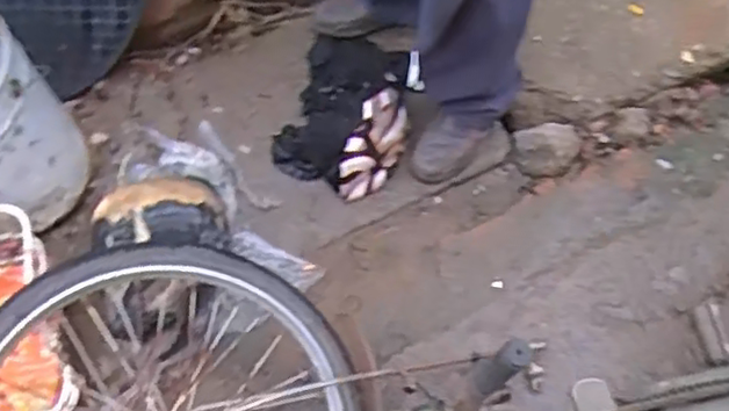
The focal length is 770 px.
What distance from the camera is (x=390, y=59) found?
4.861ft

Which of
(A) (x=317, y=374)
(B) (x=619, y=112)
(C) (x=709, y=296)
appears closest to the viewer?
(A) (x=317, y=374)

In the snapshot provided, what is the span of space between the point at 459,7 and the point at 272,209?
0.531 meters

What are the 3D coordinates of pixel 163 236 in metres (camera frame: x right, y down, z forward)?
(-0.319, 0.049, 1.217)

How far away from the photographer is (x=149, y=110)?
1.445 metres

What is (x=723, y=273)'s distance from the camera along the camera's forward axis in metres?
1.303

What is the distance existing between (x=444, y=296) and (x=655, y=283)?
1.177 ft

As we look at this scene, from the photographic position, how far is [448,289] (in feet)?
4.389

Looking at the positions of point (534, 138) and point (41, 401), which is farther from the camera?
point (534, 138)

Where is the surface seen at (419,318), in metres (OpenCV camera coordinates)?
(0.094, 0.194, 1.317)

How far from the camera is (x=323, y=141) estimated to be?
139.1cm

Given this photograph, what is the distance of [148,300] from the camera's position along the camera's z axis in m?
1.157

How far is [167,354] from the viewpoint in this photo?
3.933 feet

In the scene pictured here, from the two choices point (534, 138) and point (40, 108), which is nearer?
point (40, 108)

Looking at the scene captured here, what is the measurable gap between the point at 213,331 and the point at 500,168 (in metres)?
0.605

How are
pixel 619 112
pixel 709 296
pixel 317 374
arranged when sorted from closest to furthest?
pixel 317 374 < pixel 709 296 < pixel 619 112

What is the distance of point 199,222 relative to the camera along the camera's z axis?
1.236 meters

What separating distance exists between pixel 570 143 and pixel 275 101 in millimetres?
550

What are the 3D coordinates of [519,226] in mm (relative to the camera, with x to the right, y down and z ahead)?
(276, 38, 1370)

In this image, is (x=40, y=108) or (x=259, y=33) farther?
(x=259, y=33)

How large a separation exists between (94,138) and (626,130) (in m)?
0.984

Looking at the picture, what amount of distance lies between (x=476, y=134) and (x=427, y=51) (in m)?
0.295

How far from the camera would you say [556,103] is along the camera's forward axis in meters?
1.468
